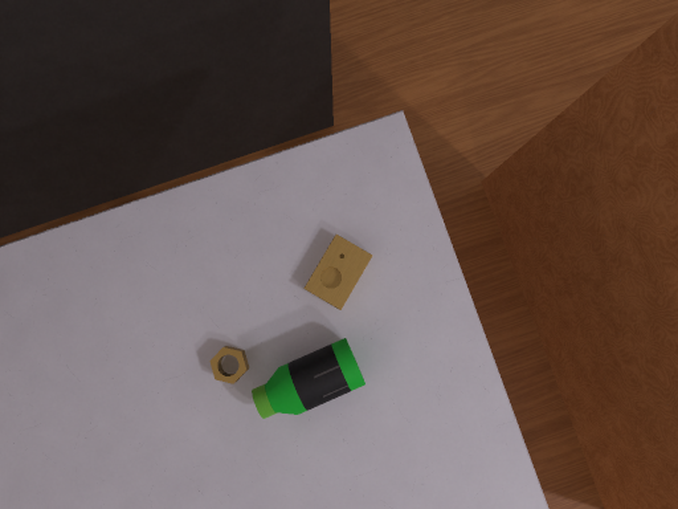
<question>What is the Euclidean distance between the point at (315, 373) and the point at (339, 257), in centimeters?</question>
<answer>11.5</answer>
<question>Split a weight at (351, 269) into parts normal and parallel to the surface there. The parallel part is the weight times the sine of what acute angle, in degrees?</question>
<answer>0</answer>
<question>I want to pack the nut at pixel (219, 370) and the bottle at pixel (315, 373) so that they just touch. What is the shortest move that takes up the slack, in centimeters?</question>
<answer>1.8</answer>
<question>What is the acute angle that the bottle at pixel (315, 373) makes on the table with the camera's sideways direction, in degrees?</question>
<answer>24</answer>
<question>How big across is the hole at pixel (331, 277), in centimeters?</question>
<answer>2.1</answer>
